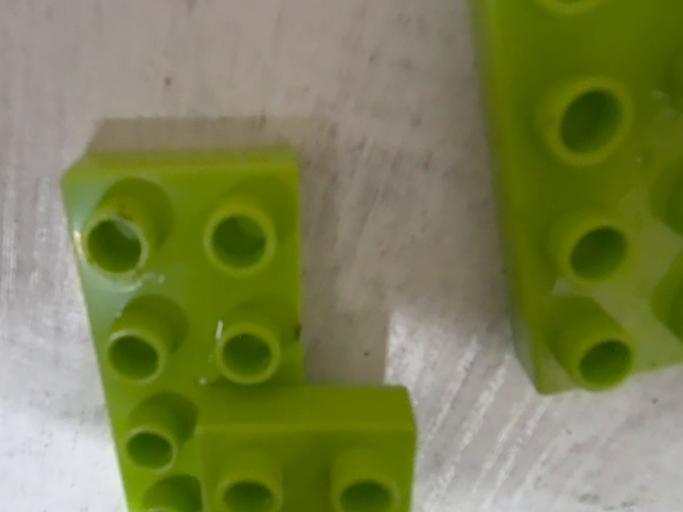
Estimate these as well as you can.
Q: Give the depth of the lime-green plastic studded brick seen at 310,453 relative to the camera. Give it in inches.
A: 3.2
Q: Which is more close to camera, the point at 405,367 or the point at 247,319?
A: point at 247,319
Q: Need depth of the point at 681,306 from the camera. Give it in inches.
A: 3.5
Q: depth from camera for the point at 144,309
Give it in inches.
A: 3.0
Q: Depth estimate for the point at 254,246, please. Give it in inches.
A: 3.0
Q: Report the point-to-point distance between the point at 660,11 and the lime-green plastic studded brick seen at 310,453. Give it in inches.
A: 2.7
